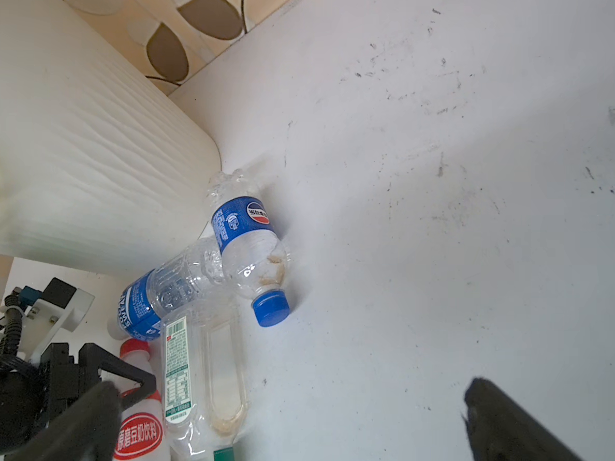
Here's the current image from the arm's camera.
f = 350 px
If you rotated the image a full 360 degrees, which side of the blue cap at <269, 307> would the green-and-white label at <176, 335> be on, left or right?

left

If we cropped this photo down to only its right half, would the green-and-white label at <176, 335> still be in it?

no

If a banner gradually covered the image from the top down, which of the blue cap at <269, 307> or the blue label at <242, 216> would be hidden first?

the blue label

